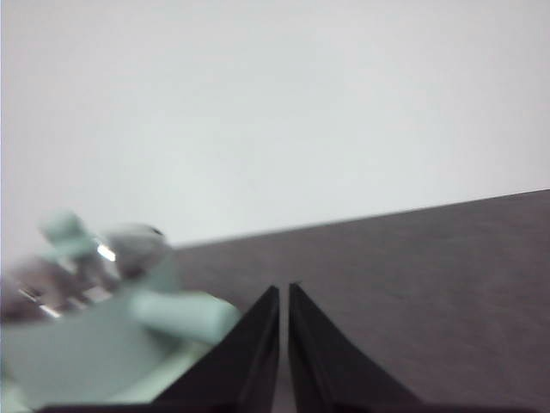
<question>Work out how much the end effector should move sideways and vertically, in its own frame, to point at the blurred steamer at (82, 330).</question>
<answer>left 0.148 metres; down 0.118 metres</answer>
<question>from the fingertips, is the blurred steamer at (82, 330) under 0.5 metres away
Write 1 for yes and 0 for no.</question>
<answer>1</answer>
